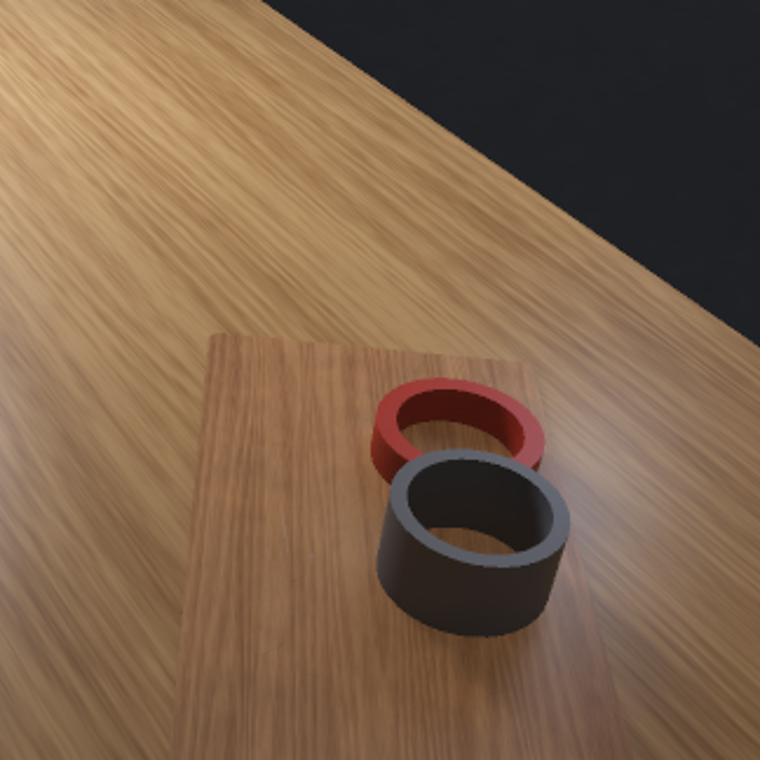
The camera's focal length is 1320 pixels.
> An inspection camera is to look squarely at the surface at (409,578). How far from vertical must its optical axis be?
90°
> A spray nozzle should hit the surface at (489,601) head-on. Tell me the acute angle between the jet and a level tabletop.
0°
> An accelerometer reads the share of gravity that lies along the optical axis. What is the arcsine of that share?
33°
